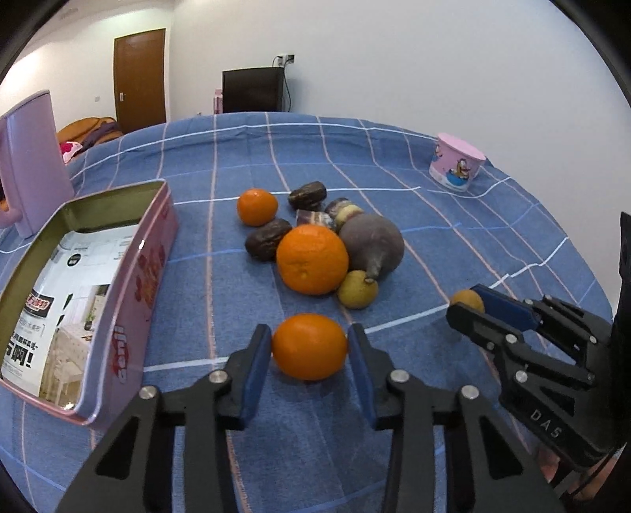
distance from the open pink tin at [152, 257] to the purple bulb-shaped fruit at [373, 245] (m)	0.154
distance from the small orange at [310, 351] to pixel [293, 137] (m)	0.352
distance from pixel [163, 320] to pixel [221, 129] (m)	0.321
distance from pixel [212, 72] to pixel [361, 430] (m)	2.933
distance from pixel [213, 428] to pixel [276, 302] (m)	0.107
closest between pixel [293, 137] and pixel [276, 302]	pixel [276, 302]
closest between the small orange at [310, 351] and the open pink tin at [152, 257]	small orange
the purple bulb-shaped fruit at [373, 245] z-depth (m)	0.154
